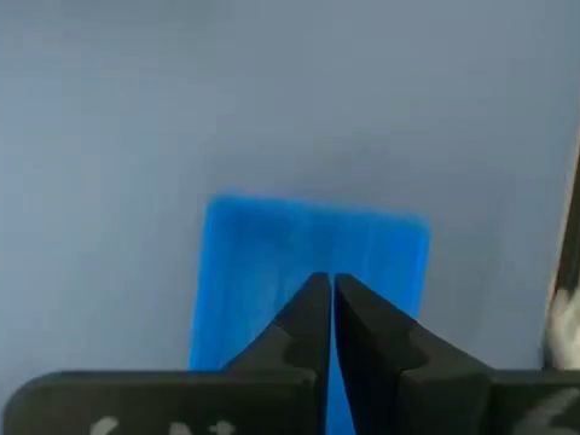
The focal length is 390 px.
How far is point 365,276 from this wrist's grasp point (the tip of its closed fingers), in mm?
153

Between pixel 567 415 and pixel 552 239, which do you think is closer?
pixel 567 415

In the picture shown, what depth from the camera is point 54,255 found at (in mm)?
235

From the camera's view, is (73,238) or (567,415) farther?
(73,238)

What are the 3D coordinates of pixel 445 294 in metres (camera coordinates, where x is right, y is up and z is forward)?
(0.109, -0.054, 0.271)

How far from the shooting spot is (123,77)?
22.3cm

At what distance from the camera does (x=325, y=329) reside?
0.237 ft

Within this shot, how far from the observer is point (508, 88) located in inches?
9.89

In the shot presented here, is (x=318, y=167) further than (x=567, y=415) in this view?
Yes

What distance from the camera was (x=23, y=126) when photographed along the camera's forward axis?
0.221m

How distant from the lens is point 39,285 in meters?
0.237

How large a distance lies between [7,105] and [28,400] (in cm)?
24.0

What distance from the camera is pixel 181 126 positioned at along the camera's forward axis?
23.1cm

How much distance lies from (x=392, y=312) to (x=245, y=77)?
0.189 metres

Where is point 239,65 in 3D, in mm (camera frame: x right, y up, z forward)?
(-29, 89, 230)

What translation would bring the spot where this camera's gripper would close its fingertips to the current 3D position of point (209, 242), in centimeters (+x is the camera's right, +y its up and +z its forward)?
(-6.1, 0.5, 13.1)

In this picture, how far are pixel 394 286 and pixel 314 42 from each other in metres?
0.162

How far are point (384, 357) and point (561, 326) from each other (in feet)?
0.954

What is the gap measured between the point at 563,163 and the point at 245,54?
0.225 metres

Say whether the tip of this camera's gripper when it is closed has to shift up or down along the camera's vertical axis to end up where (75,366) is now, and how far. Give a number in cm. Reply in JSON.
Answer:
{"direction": "down", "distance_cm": 7.5}

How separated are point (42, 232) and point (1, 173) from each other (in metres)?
0.039

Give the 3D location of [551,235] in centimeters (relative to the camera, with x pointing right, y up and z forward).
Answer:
(18.7, -1.3, 27.3)

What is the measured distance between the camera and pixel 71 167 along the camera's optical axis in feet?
0.749

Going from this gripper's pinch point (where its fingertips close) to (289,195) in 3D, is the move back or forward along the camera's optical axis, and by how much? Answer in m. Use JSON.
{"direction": "forward", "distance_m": 0.137}

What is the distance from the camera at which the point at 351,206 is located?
25.1cm
